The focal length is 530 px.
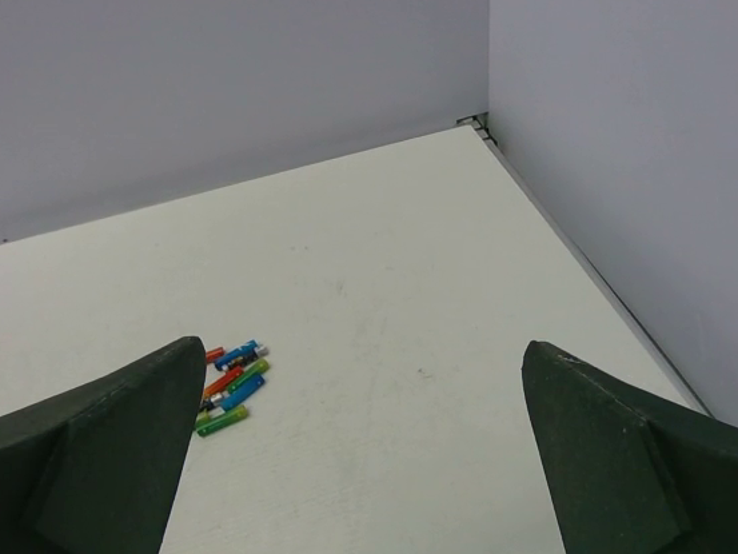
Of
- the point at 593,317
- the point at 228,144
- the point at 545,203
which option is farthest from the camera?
the point at 228,144

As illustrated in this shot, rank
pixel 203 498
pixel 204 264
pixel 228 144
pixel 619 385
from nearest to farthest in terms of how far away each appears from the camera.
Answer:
1. pixel 619 385
2. pixel 203 498
3. pixel 204 264
4. pixel 228 144

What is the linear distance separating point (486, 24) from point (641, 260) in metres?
0.384

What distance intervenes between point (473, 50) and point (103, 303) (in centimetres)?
55.6

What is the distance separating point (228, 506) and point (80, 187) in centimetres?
51.7

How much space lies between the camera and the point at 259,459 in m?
0.414

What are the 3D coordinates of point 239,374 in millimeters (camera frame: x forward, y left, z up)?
(469, 116, -87)

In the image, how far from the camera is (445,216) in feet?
1.938

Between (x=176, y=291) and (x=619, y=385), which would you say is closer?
(x=619, y=385)

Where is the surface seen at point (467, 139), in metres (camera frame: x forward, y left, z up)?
(0.697, -0.131, 0.182)

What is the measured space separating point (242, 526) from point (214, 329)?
8.04 inches

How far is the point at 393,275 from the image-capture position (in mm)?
538

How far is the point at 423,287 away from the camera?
519 mm

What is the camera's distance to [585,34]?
0.470m

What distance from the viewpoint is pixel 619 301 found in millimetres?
508

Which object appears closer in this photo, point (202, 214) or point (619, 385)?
point (619, 385)

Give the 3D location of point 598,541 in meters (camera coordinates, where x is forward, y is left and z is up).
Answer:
(0.099, -0.044, -0.051)

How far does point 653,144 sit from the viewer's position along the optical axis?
416mm

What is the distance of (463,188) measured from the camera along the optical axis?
2.048 ft

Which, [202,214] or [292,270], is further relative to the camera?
[202,214]

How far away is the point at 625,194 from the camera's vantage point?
0.471m

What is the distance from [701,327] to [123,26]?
2.130 feet

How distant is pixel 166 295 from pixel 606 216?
1.520 ft
